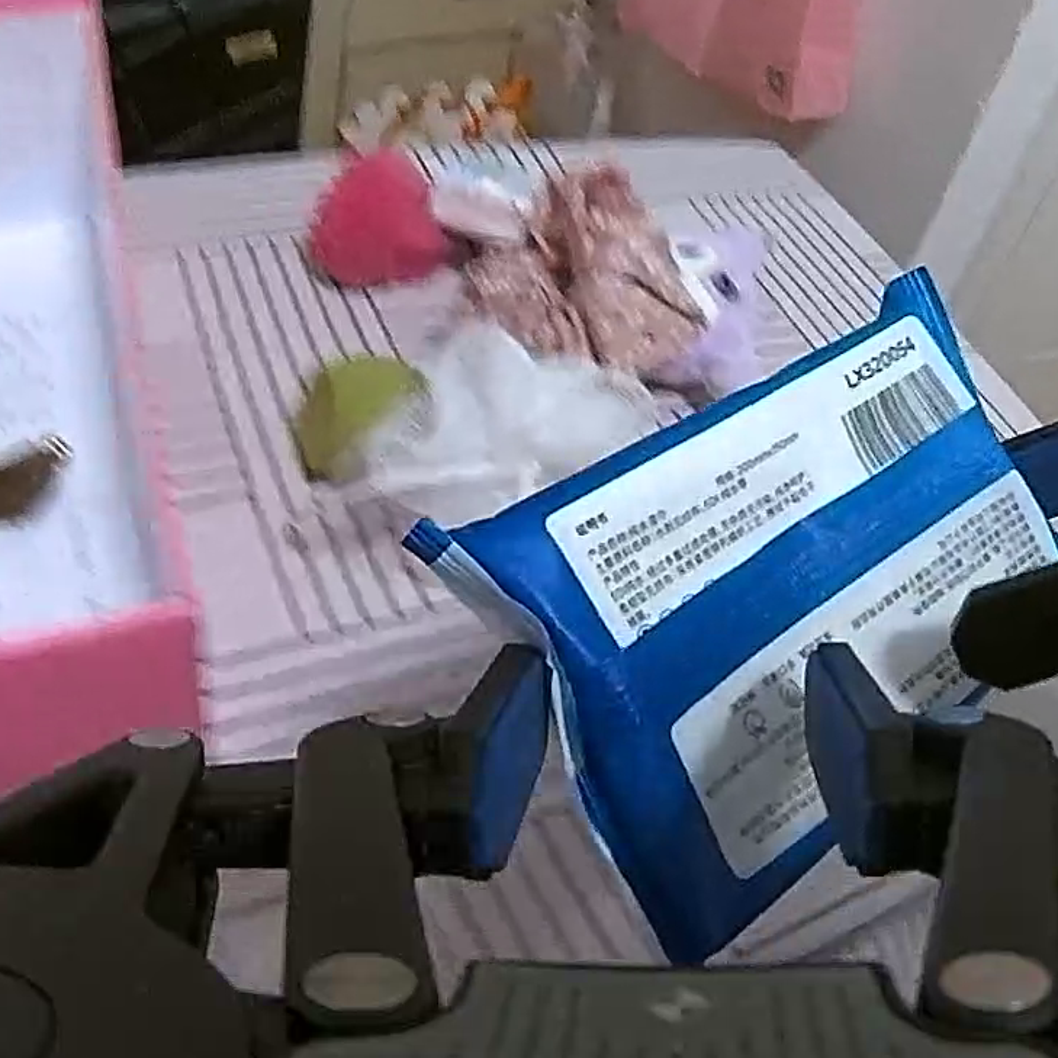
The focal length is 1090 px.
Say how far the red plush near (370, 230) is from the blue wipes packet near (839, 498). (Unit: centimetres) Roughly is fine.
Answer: Around 28 centimetres.
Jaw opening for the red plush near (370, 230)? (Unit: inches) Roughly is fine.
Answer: Around 2 inches.
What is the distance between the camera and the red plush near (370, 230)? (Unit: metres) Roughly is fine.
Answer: Around 0.41 metres.
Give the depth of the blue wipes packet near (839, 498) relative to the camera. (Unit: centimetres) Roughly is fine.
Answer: Around 19 centimetres.
